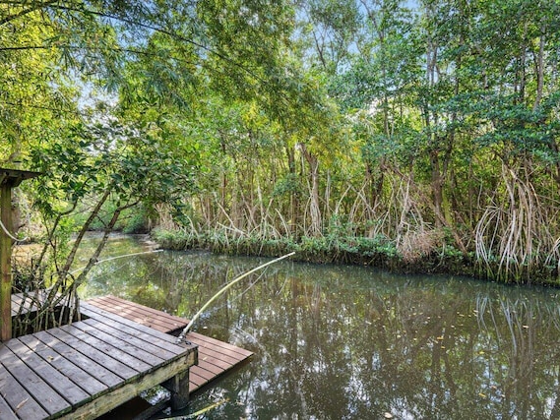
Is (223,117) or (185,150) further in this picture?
(223,117)

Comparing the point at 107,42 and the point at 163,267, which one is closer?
the point at 107,42

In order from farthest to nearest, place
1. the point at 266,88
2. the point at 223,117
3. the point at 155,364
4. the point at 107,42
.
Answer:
the point at 223,117, the point at 266,88, the point at 107,42, the point at 155,364

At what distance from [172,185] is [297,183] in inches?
257

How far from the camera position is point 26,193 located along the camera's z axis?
4676mm

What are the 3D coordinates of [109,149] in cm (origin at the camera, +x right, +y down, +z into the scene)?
(-134, -48, 231)

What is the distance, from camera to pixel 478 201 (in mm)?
6564

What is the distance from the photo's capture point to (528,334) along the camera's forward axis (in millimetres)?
3452

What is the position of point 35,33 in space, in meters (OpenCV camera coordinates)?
(-2.87, -2.07, 3.47)

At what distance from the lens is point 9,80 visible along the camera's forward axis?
307 cm

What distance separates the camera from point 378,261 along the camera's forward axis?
7.02 m

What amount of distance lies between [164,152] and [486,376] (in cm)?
349

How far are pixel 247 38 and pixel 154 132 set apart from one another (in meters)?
1.58

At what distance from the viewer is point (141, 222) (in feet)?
52.0

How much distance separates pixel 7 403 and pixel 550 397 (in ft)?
12.1

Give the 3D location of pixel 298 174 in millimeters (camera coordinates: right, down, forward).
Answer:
(582, -1105, 9138)

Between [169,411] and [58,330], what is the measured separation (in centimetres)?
117

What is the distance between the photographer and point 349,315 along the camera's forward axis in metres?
4.23

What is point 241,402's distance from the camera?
235 cm

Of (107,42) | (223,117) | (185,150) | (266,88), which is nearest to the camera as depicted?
(107,42)

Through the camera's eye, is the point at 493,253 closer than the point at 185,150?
No

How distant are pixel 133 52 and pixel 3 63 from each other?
4.75 feet

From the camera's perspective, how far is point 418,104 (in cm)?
618
